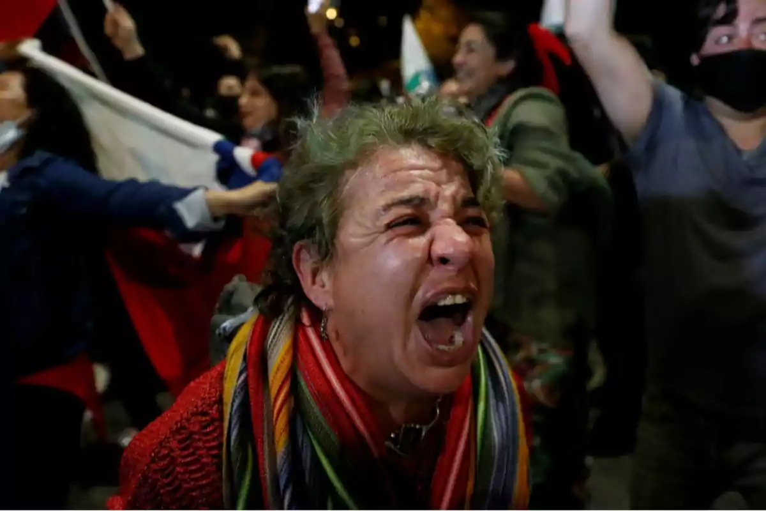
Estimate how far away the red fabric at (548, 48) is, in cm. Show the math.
Endpoints: (539, 24), (557, 94)
Real size ≈ 14.5 cm
Apparent size = sqrt((557 - 539)^2 + (94 - 24)^2) = 72 px
Focal length ≈ 700 px
Depth = focal length * real size / apparent size = 700 * 14.5 / 72 = 141.0 cm
